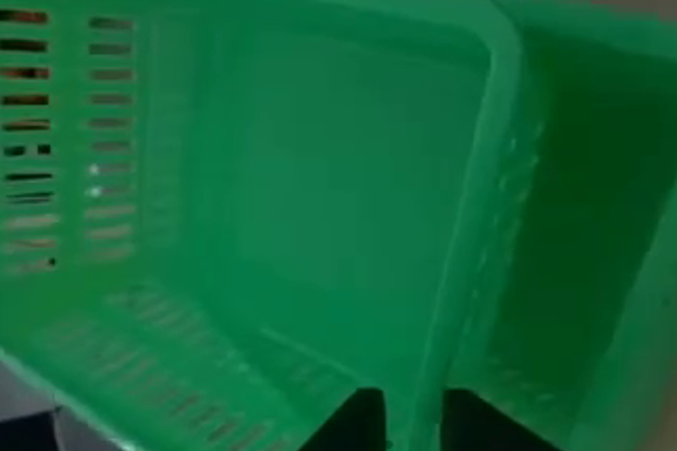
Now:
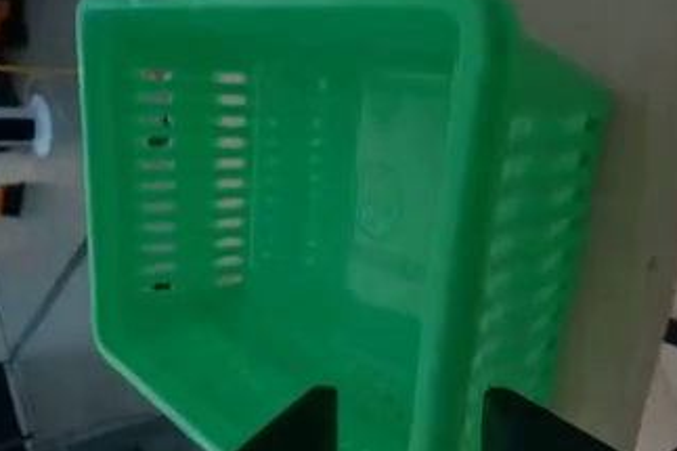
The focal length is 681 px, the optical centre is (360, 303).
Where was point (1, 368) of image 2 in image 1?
[48, 416]
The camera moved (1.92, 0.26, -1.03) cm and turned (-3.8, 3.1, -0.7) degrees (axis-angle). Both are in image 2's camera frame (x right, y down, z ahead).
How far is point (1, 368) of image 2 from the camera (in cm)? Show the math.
Match in image 1: (48, 416)
Lens distortion: small
With the camera's turn undone = (48, 416) rotated by (3.8, -3.1, 0.7) degrees = (4, 368)
Shift in x = 4 - 1 = 3 px, too small to triangulate
Depth ≈ 343.6 cm
